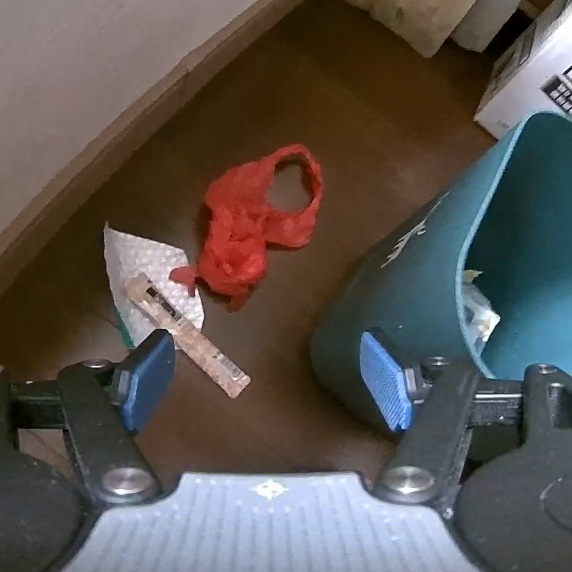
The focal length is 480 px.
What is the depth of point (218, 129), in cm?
52.2
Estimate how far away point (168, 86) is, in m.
0.46
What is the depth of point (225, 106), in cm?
53.6
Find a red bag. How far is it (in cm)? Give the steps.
Position in the image: (253, 227)
Edge pixels: (203, 201), (306, 244)
Apparent size = √((306 − 203)² + (244 − 201)²) = 112 px
Real size ≈ 11.5 cm
Distance from the camera = focal length × real size / apparent size = 480 × 11.5 / 112 = 49.3 cm
